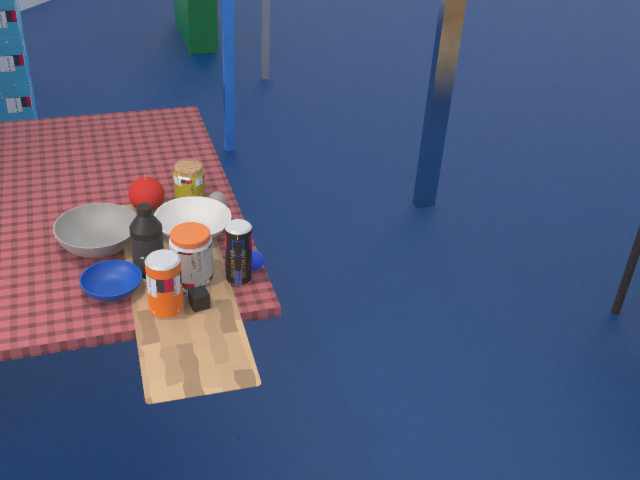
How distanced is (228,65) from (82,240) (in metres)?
1.643

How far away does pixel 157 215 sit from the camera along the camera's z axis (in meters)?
1.753

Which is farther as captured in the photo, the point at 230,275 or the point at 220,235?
the point at 220,235

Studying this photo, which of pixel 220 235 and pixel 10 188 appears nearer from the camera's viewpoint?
pixel 220 235

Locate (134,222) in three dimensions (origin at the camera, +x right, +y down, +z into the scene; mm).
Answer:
(-368, -35, 1564)

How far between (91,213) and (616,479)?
57.97 inches

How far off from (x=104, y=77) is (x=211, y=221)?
8.108 feet

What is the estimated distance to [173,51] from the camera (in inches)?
170.01

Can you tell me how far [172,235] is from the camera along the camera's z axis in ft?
5.096

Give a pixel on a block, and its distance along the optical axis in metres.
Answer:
(199, 298), 1.524 metres

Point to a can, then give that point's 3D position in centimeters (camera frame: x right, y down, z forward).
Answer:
(164, 283), at (-28.9, 8.1, 146.5)

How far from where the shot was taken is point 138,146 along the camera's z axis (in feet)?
6.850

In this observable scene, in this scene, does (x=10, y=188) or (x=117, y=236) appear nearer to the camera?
(x=117, y=236)

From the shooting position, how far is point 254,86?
3985 millimetres

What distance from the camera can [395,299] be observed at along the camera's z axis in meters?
2.613

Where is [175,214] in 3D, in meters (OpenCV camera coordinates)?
(-0.329, -0.058, 1.795)

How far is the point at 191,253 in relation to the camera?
5.064ft

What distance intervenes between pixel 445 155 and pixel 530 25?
6.431 ft

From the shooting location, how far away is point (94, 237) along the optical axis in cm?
172.3
